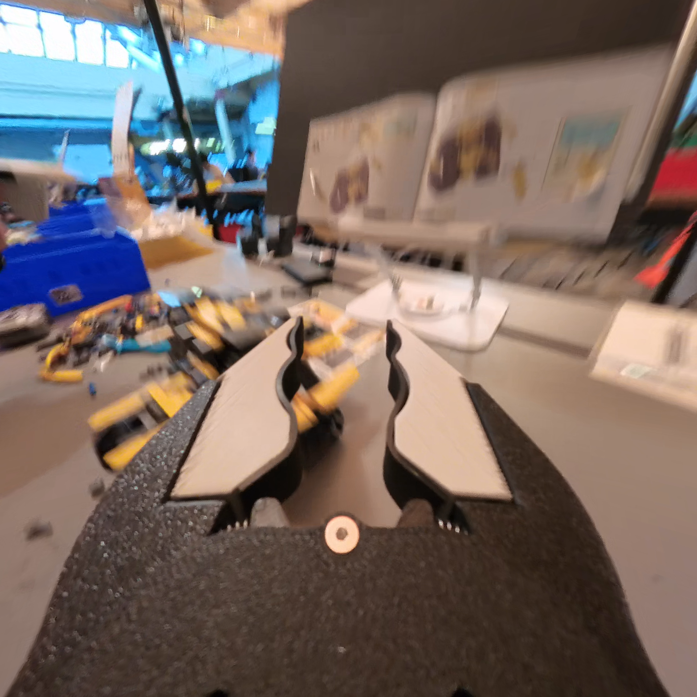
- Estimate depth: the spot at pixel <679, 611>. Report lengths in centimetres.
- That's 15.9 cm.
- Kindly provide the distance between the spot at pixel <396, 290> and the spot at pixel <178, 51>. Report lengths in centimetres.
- 709.3 cm or so.
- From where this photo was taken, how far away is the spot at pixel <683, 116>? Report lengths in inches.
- It's about 44.2 in away.
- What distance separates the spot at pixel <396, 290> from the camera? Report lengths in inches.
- About 20.6 in from the camera.
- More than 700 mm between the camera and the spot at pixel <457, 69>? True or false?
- false
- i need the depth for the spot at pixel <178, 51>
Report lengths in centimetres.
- 484.3 cm.
